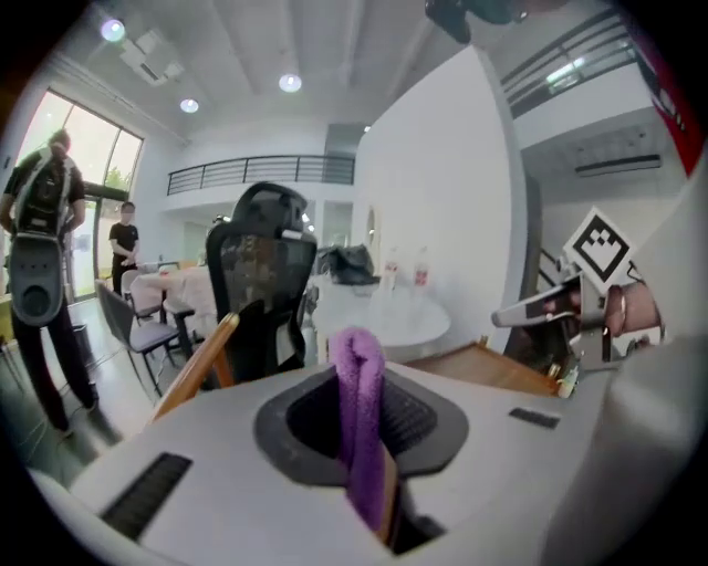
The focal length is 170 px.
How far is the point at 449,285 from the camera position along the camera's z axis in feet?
2.289

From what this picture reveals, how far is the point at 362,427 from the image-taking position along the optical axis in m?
0.076

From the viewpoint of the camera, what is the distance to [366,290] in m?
0.791

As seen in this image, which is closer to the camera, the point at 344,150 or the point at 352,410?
the point at 352,410

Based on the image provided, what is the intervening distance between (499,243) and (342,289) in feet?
2.211

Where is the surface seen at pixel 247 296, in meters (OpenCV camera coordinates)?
(-0.361, 0.056, 0.506)

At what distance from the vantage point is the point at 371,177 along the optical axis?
219.9 centimetres

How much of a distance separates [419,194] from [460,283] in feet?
2.144

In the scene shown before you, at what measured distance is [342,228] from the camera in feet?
14.652

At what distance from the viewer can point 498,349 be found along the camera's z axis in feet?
1.505

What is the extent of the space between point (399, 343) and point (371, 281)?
663 mm

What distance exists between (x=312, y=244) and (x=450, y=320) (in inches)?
27.74

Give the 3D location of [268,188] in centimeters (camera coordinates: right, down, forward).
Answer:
(-27.3, -29.2, 45.6)

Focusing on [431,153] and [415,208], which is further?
[415,208]

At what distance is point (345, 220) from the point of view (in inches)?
175.09

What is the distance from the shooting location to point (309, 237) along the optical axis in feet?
2.231

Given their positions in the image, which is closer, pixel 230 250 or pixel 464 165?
pixel 230 250

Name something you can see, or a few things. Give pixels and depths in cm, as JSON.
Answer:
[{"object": "cloth", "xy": [360, 381], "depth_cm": 8.0}]
